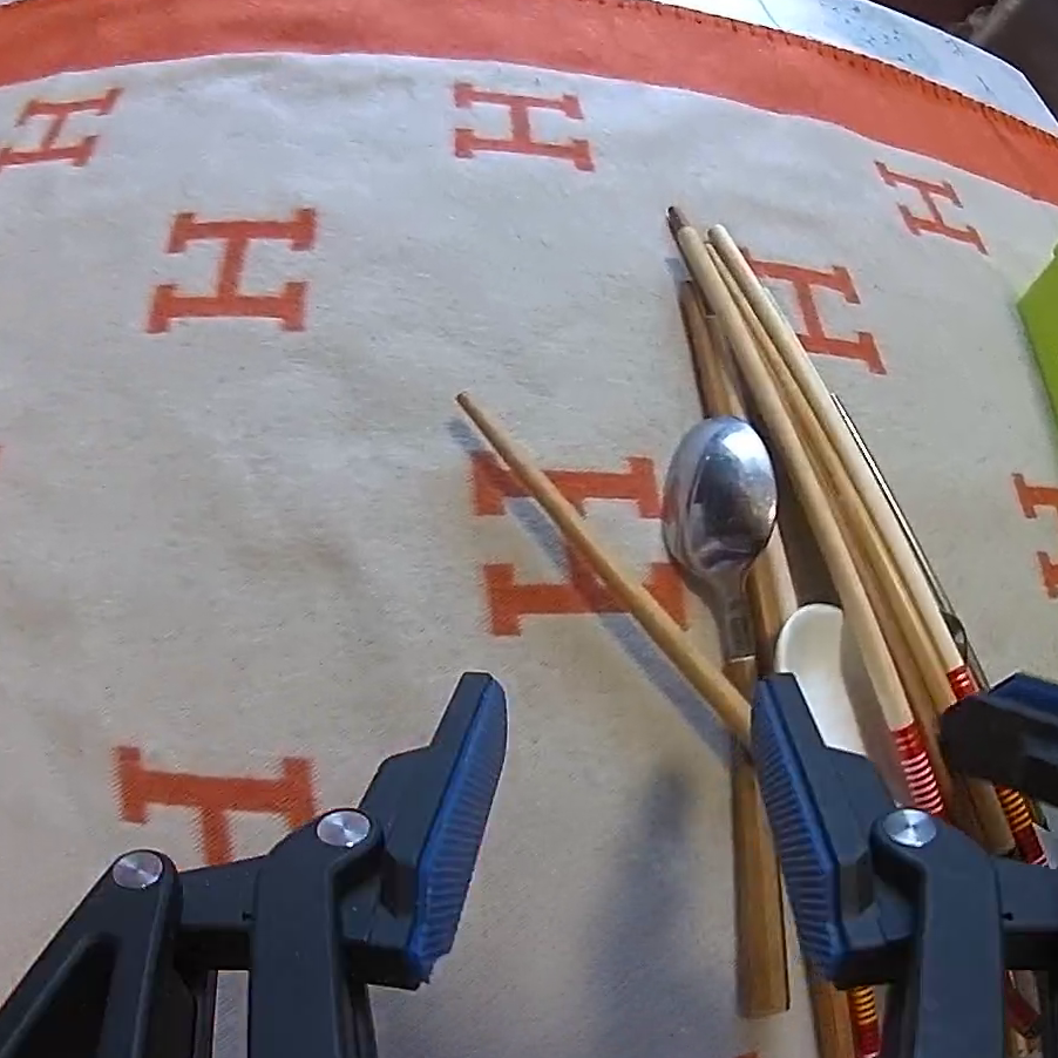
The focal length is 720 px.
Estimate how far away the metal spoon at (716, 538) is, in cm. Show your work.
Real size: about 2.5 cm
Opposite edges: (661, 529), (765, 547)
Apparent size = sqrt((765 - 661)^2 + (547 - 529)^2) = 106 px
Distance from the camera = focal length * real size / apparent size = 720 * 2.5 / 106 = 17.0 cm
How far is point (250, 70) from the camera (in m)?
0.199
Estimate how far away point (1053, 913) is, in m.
0.061
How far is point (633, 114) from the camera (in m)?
0.237
